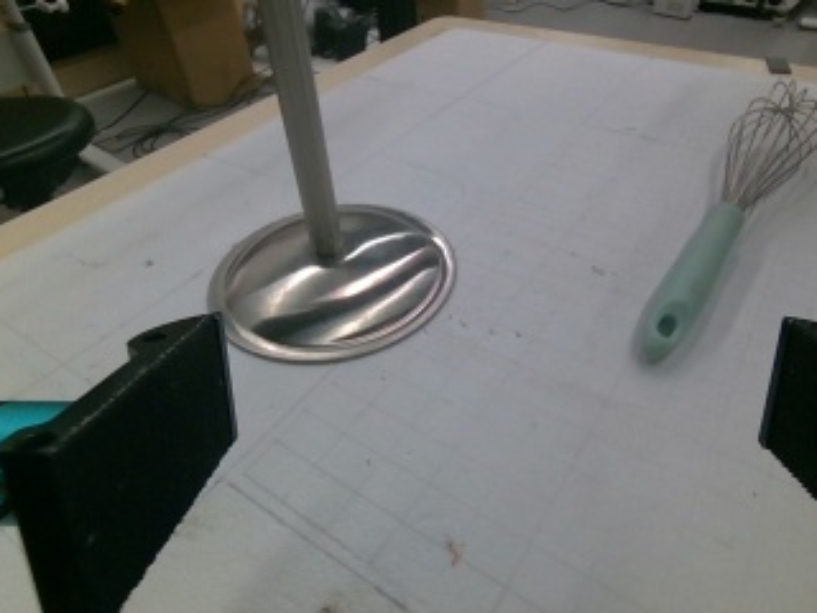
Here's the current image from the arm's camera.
if the fingers only open to 0.01 m, is the pale green handle too wide for them? Yes or no?
Answer: Yes
In comparison to the pale green handle, how is the whisk placed relative to the camera: farther or closer?
Answer: farther
With respect to the image's vertical axis, is the pale green handle displaced down or up from the whisk?
Answer: down
Assuming the camera doesn't move, which way should the whisk be pushed sideways so it sits in the horizontal centre of the image?
Answer: left
